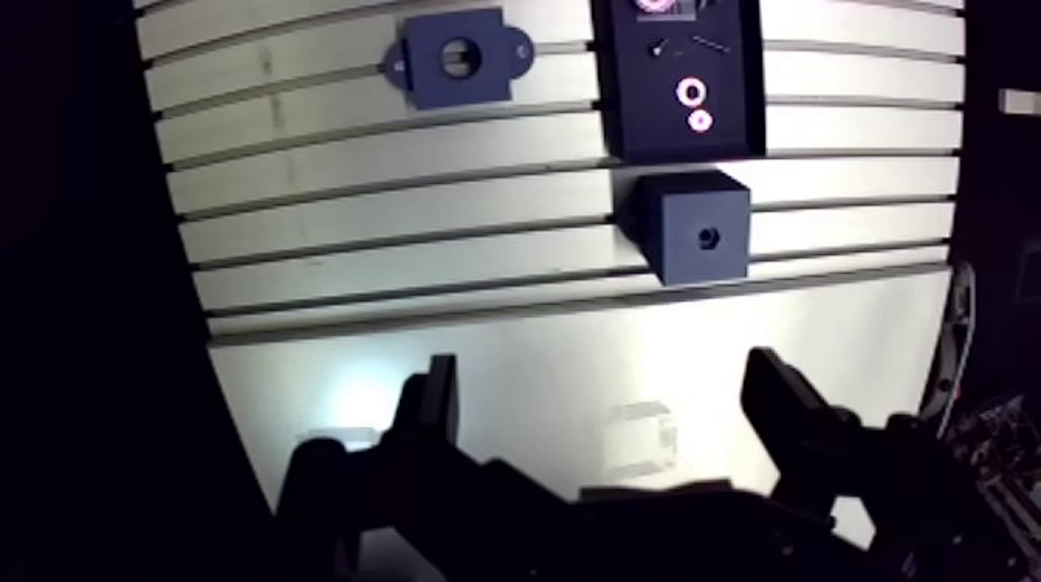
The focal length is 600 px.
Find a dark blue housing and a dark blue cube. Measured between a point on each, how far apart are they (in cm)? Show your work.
Dark blue housing: pixel (454, 58), depth ~ 45.1 cm
Dark blue cube: pixel (693, 226), depth ~ 43.9 cm
Offset across the image ~ 23.1 cm
Depth offset = 45.1 - 43.9 = 1.2 cm
Distance = sqrt(offset across the image**2 + depth offset**2) = sqrt(23.1**2 + 1.2**2) = 23.1 cm
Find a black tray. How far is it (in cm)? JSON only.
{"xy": [738, 95], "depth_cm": 45.6}
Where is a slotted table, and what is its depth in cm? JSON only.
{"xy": [389, 186], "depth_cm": 49.9}
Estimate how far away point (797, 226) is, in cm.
51.2
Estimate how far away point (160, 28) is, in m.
0.425
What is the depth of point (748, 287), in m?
0.534
